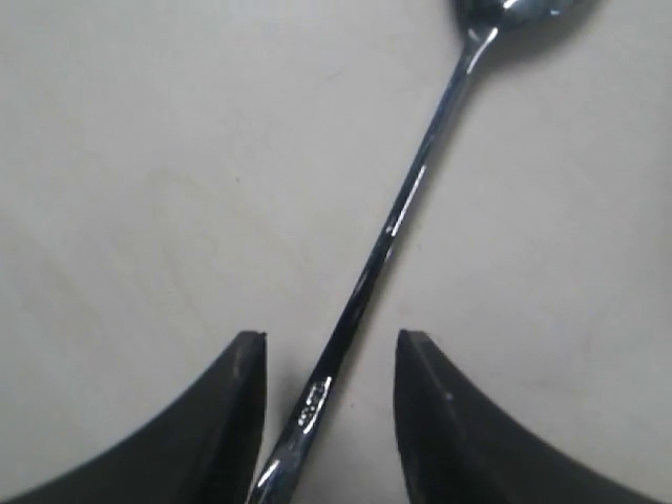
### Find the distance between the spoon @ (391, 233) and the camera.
13.4 centimetres

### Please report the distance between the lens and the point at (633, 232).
12.5 centimetres

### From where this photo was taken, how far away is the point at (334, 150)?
13.4 centimetres

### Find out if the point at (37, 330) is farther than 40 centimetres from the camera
No

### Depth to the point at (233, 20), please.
13.5 centimetres

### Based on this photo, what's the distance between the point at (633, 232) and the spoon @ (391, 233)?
5.8 centimetres

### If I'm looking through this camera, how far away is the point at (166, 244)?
14.4 centimetres

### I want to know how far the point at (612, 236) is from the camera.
12.6 centimetres

